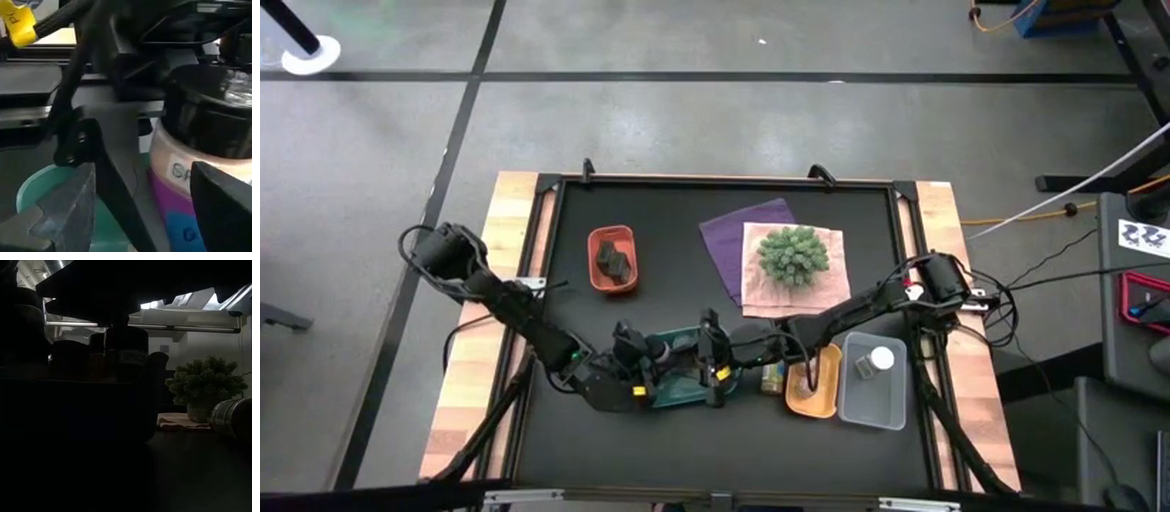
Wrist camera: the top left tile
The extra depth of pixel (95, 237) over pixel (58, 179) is 3.9 cm.
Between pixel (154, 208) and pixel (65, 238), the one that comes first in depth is pixel (65, 238).
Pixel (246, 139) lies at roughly 11.2 cm from the camera.
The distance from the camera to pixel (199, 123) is 11.3 cm.
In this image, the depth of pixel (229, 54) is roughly 43.5 cm.
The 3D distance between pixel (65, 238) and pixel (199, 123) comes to 6.6 cm.
